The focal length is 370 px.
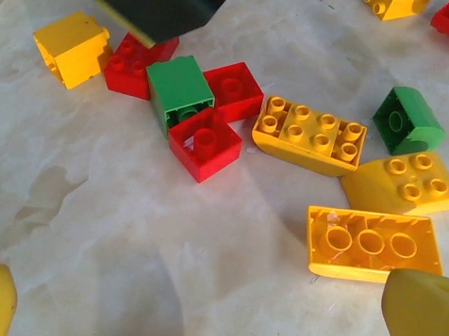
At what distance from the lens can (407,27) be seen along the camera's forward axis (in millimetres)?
309

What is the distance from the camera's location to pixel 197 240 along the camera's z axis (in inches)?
8.20

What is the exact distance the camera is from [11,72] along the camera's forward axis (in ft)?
0.847

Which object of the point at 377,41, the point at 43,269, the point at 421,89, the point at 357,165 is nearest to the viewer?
the point at 43,269

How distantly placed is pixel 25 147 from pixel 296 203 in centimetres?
17.3

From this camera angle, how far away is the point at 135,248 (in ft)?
0.667

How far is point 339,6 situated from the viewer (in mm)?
318

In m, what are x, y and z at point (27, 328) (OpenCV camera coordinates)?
(-0.098, 0.080, 0.179)

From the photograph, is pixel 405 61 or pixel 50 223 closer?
pixel 50 223

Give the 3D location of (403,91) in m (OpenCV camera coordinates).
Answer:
(0.110, -0.048, 0.234)

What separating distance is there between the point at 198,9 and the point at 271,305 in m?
0.146

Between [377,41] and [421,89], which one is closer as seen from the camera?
[421,89]

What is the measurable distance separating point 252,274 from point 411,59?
209 millimetres

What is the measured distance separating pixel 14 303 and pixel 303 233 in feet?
0.513

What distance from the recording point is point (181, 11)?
14.2cm

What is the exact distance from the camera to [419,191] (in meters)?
0.208

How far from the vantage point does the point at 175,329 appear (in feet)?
0.608
